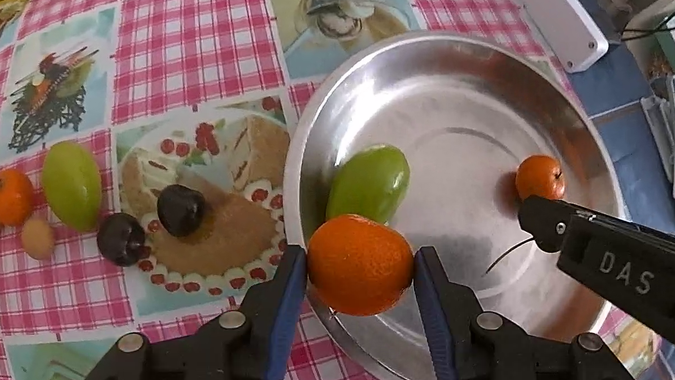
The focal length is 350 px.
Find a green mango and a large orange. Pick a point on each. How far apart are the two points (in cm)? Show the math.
Green mango: at (370, 184), depth ≈ 17.3 cm
Large orange: at (357, 260), depth ≈ 10.8 cm
Difference in the image plane ≈ 2.2 cm
Depth difference = 17.3 - 10.8 = 6.5 cm
Total distance = √(difference in the image plane² + depth difference²) = √(2.2² + 6.5²) = 6.9 cm
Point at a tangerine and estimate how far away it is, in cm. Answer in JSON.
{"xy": [540, 174], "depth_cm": 20.0}
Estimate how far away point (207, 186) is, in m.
0.19
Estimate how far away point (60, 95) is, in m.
0.18
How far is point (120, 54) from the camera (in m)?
0.20
